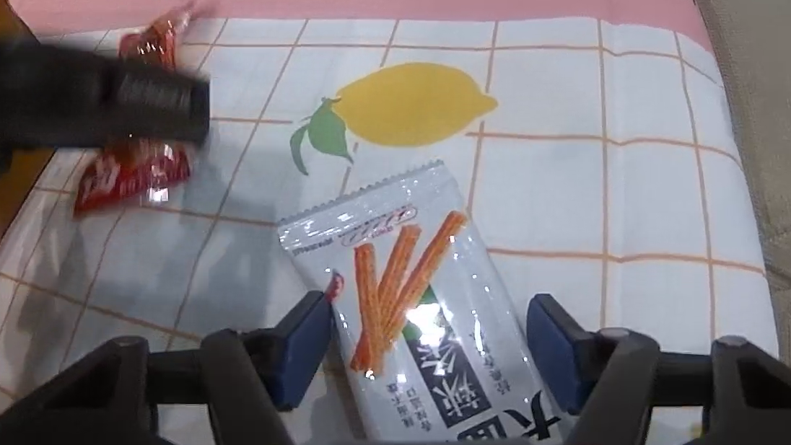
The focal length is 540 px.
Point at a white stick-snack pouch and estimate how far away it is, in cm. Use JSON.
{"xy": [433, 349], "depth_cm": 13.7}
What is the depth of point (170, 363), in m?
0.081
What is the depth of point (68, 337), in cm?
16.6
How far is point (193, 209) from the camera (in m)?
0.192
